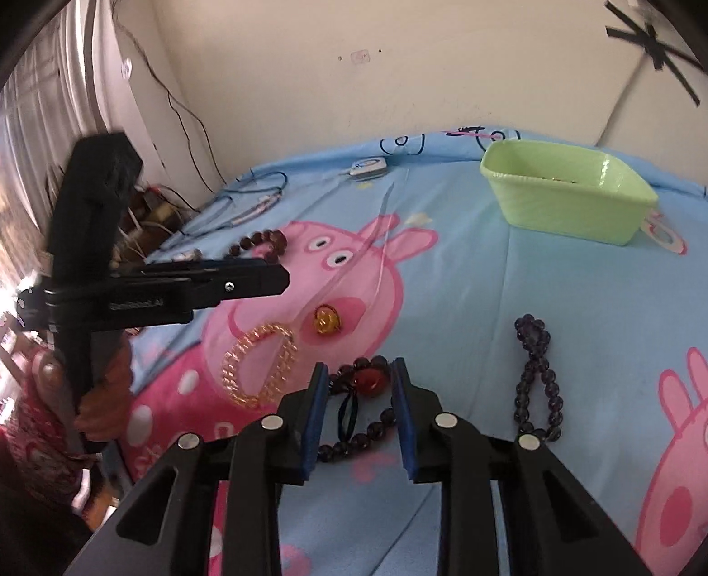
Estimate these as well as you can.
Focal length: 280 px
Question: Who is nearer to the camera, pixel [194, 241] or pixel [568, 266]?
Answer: pixel [568, 266]

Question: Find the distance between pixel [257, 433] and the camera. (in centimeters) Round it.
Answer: 6

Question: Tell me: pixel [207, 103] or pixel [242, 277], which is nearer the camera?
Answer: pixel [242, 277]

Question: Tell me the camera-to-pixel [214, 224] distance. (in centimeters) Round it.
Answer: 48

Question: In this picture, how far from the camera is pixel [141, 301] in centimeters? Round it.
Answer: 9

